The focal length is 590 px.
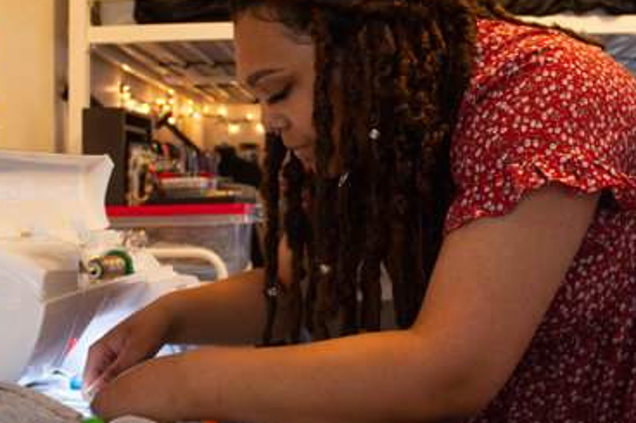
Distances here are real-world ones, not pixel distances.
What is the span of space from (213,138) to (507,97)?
2.98 meters

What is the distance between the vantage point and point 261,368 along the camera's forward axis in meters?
0.55

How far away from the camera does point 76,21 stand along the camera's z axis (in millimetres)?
1924

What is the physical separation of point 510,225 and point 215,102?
302 centimetres

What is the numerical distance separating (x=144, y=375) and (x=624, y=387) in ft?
1.74

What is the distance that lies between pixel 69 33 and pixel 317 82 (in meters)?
1.54

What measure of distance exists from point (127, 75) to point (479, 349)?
2260 mm

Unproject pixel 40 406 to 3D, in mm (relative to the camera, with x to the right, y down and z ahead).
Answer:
(-282, 199, 609)

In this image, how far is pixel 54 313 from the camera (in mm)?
703

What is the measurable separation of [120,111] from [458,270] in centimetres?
155

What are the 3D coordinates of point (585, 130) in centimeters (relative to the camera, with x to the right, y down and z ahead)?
(24, -7, 53)

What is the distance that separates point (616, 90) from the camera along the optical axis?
57 centimetres

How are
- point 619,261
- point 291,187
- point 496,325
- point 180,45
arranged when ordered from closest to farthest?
point 496,325 → point 619,261 → point 291,187 → point 180,45

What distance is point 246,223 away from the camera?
1804 millimetres

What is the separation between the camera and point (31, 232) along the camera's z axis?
2.74ft

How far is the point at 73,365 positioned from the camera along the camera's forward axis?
92 cm

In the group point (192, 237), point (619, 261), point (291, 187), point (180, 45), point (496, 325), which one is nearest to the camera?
point (496, 325)

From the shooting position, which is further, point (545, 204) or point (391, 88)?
point (391, 88)

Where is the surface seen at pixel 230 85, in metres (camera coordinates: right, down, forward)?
(-0.43, -0.63, 2.96)

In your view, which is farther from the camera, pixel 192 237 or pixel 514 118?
pixel 192 237

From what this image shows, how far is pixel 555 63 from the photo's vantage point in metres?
0.56

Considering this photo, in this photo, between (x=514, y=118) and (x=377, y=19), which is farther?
(x=377, y=19)

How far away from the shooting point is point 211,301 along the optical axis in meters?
0.90
